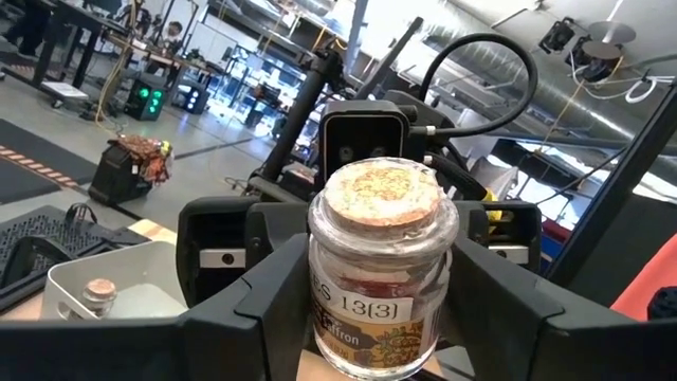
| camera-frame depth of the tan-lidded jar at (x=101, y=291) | 0.42 m |
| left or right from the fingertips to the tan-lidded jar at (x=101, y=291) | left |
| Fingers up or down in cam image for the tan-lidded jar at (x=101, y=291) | down |
